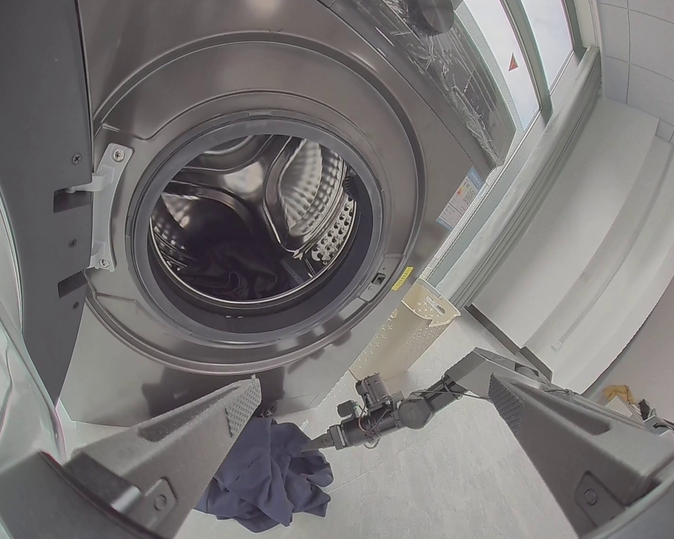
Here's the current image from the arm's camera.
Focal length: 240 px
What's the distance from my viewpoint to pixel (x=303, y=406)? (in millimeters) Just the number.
594
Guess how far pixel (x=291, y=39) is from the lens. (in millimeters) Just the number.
156
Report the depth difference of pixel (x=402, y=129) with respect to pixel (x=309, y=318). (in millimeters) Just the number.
-146
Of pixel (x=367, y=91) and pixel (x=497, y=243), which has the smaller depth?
pixel (x=367, y=91)
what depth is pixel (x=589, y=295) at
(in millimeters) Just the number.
1491
